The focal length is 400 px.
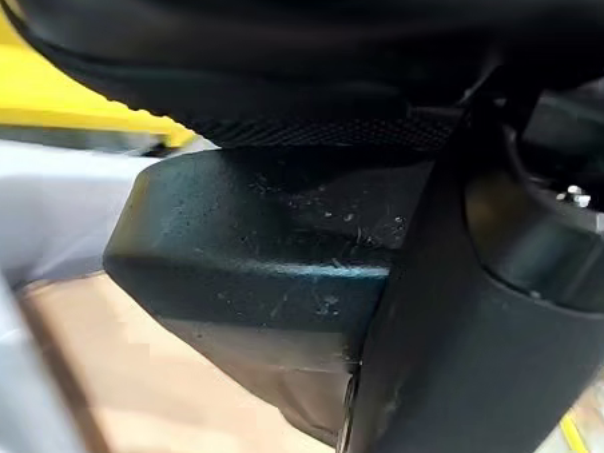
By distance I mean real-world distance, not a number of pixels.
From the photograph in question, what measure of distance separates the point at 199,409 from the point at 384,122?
374mm

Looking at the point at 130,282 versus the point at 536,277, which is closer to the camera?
the point at 536,277

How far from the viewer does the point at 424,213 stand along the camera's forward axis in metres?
0.065

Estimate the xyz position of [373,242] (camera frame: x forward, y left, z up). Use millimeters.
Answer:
(69, -12, -3)

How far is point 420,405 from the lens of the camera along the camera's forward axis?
69 millimetres

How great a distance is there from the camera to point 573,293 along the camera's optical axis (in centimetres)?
5.1

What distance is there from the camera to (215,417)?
1.271 feet

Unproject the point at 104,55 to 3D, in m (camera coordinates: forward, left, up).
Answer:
(0.057, 0.025, 0.022)

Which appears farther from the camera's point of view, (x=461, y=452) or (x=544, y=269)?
(x=461, y=452)

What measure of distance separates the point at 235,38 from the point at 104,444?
34.2cm

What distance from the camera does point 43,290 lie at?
0.316 metres

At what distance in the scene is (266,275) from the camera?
6.8cm

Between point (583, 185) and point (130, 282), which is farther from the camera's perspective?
point (130, 282)

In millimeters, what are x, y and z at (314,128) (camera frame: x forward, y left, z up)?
(68, -2, 16)

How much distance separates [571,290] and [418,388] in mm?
31

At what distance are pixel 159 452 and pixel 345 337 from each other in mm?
331

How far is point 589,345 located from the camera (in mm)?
55

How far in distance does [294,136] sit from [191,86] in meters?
0.017

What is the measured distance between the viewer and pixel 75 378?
31.1 centimetres

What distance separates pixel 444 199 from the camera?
0.200 feet

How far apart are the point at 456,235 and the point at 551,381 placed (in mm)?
29
